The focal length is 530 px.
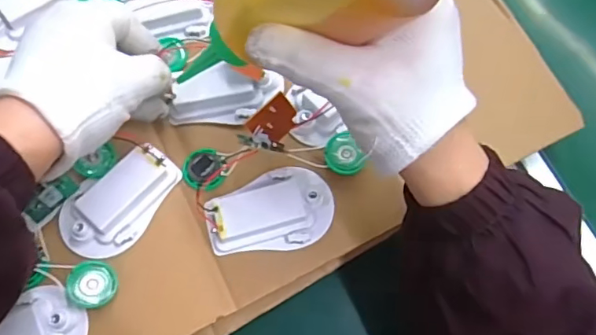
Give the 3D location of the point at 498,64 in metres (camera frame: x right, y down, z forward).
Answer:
(0.142, -0.073, 0.377)

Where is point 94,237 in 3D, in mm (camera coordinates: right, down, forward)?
(-126, 43, 330)

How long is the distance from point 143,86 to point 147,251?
105 mm

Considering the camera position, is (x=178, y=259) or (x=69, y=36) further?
(x=178, y=259)

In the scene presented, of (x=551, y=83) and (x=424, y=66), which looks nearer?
(x=424, y=66)

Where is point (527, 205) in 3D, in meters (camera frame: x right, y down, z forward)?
(0.111, 0.018, 0.256)

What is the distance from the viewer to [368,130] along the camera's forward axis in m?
0.24

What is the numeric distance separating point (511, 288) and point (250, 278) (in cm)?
15.3

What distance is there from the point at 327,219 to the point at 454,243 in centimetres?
9.8

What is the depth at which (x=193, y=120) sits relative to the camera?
0.36 meters

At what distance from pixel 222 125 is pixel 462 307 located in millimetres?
193

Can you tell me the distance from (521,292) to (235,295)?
0.535 ft

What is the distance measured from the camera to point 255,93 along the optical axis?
359 mm

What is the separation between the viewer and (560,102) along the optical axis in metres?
0.36

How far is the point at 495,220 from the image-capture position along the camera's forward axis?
0.831 feet

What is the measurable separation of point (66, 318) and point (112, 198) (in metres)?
0.07

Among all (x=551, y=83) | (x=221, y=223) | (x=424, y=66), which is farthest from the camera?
(x=551, y=83)

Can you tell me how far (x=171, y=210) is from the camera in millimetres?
342

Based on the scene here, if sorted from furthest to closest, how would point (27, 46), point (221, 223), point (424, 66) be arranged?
point (221, 223)
point (27, 46)
point (424, 66)

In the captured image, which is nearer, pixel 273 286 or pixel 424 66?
pixel 424 66

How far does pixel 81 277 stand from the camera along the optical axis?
0.32 m

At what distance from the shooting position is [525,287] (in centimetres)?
25.1

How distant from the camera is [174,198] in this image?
0.34 meters
